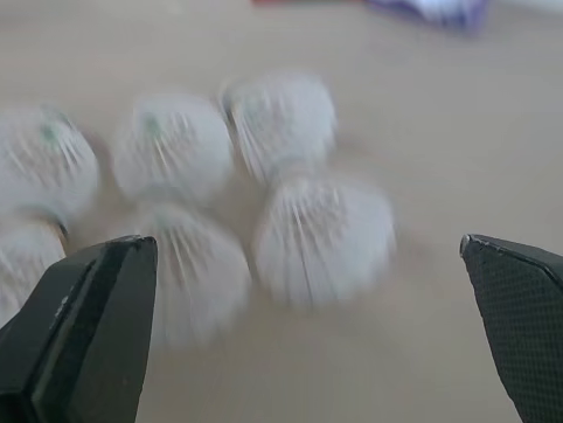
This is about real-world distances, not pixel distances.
**What's the distance between pixel 433,6 and pixel 63,192?**
About 0.436 m.

**Report the depth value at pixel 63,192.**
Its depth is about 0.228 m.

**Next: pixel 56,224 or pixel 444,12, which is closer to the camera?**
Pixel 56,224 is closer to the camera.

**From the camera's viewpoint, is pixel 154,136 closer in than pixel 433,6? Write 1 for yes and 0 for no.**
1

**Could you estimate how far pixel 382,283 is from the camera?**
About 0.215 m.

